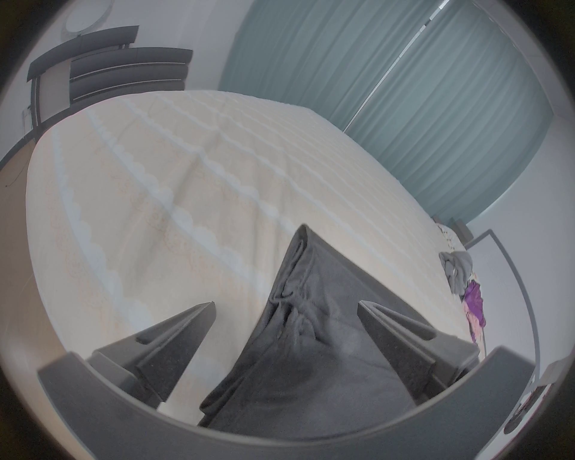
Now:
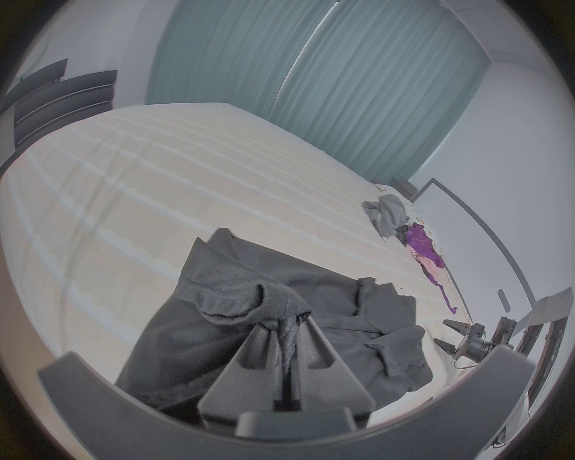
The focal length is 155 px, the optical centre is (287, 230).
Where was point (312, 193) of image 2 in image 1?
[415, 244]
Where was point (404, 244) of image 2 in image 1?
[461, 299]
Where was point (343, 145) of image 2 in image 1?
[413, 175]
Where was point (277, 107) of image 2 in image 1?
[356, 122]
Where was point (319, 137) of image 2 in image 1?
[393, 162]
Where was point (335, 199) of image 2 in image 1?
[426, 250]
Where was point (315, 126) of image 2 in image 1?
[391, 150]
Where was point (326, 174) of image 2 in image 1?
[412, 214]
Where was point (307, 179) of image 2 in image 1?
[408, 224]
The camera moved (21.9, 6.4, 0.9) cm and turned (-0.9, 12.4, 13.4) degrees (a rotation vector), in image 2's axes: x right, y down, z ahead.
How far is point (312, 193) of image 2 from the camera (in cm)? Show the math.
In image 1: (415, 244)
Lens distortion: too large to triangulate
Depth ≈ 44.6 cm
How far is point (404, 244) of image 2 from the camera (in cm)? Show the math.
In image 1: (461, 299)
Lens distortion: too large to triangulate
Depth ≈ 59.1 cm
